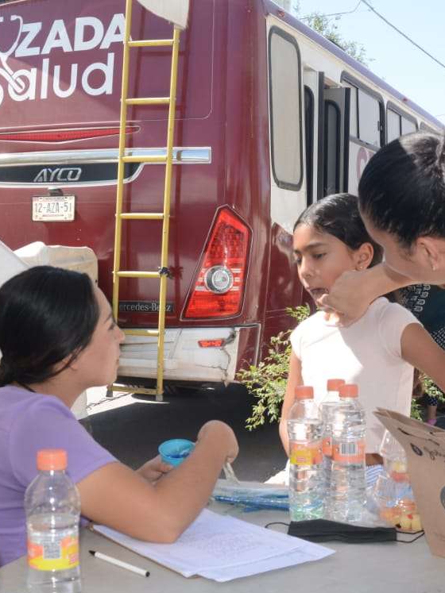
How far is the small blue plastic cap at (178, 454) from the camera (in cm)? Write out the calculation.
Edge pixels: (157, 448), (194, 448)
Actual size ~ 10.2 cm
Apparent size = 194 - 157 = 37 px
Focal length ~ 870 px
Distance = focal length * actual size / apparent size = 870 * 10.2 / 37 = 239.8 cm
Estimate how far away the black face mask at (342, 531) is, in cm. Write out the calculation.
Edge pixels: (287, 530), (397, 532)
Actual size ~ 26.4 cm
Apparent size = sqrt((397 - 287)**2 + (532 - 530)**2) = 110 px
Distance = focal length * actual size / apparent size = 870 * 26.4 / 110 = 208.8 cm
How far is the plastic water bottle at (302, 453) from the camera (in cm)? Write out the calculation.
Edge pixels: (301, 385), (307, 520)
Actual size ~ 36.1 cm
Apparent size = sqrt((307 - 301)**2 + (520 - 385)**2) = 135 px
Distance = focal length * actual size / apparent size = 870 * 36.1 / 135 = 232.6 cm
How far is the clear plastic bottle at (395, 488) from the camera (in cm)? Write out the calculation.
Edge pixels: (386, 430), (409, 533)
Actual size ~ 28.4 cm
Apparent size = sqrt((409 - 386)**2 + (533 - 430)**2) = 106 px
Distance = focal length * actual size / apparent size = 870 * 28.4 / 106 = 233.1 cm
